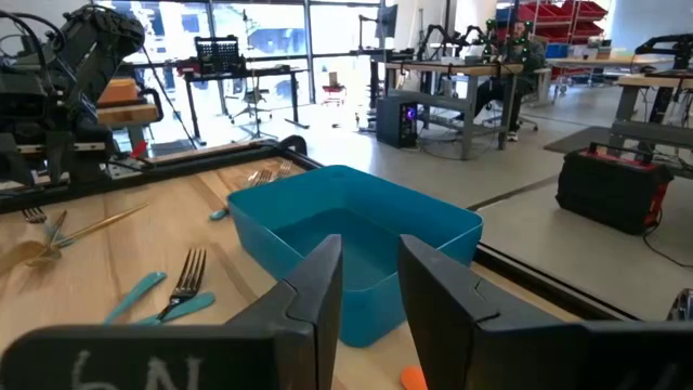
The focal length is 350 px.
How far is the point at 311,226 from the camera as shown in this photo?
499 millimetres

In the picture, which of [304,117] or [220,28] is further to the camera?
[304,117]

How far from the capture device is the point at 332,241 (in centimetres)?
9.9

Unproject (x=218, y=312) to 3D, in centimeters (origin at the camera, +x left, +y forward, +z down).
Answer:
(11.8, 32.6, 11.0)

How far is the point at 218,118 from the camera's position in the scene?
408.0 cm

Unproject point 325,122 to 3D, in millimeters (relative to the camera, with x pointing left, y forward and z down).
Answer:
(257, 4542, -914)

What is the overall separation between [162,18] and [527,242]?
154.79 inches

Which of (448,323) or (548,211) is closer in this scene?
(448,323)

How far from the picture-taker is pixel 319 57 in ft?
13.987

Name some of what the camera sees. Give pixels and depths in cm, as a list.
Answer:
- blue bin (433, 233): 41.7 cm

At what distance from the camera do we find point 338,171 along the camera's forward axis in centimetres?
53.6

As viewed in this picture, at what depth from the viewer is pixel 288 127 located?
13.946ft

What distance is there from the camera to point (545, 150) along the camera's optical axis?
3682 mm

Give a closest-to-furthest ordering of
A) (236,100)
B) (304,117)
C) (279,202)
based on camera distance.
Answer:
(279,202)
(236,100)
(304,117)

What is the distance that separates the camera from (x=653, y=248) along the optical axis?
1998mm

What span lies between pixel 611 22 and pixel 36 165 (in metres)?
5.270

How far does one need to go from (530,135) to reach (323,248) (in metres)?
4.688

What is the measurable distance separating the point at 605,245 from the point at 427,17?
2.911 m
